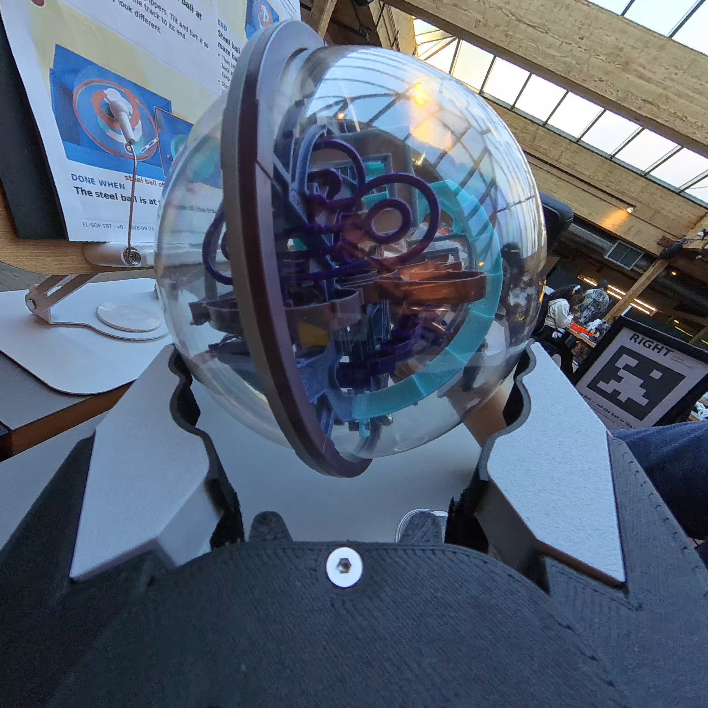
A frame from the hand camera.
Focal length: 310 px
Say whether the surface at (x=101, y=149) sits closer to the lens than the surface at (x=514, y=550) does.
Answer: Nope.
how much behind the surface at (x=151, y=46) is the surface at (x=374, y=485)
Answer: 12.1 cm.
how far away is the surface at (x=277, y=522) from the camera in this shot
Answer: 6.0 cm.
Estimate depth: the surface at (x=370, y=193).
Answer: 8.4 cm.
I'd like the distance from the camera to the surface at (x=111, y=415).
Answer: 8.5 cm.
